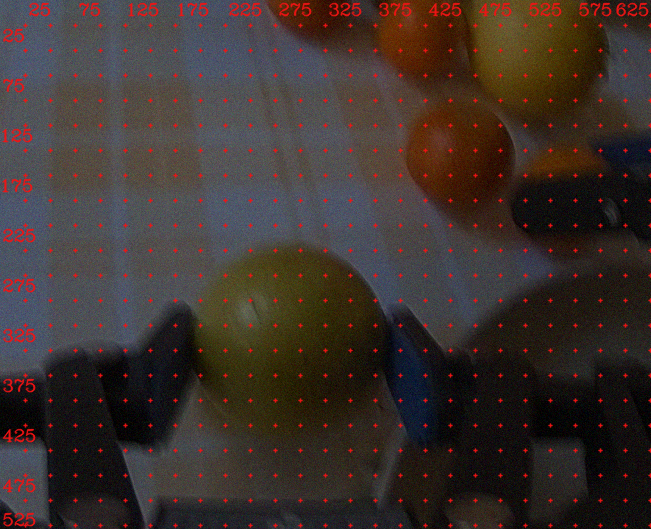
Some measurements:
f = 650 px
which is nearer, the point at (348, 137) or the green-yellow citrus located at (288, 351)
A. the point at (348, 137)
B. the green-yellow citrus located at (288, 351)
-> B. the green-yellow citrus located at (288, 351)
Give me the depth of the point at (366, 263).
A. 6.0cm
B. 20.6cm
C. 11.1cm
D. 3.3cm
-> B. 20.6cm
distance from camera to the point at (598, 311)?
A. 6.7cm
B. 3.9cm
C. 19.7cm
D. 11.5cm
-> C. 19.7cm
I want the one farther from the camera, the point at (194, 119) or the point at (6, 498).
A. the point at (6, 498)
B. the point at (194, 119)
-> B. the point at (194, 119)
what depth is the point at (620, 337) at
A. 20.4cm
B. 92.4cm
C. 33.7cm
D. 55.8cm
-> A. 20.4cm
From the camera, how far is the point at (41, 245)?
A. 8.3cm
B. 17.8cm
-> B. 17.8cm
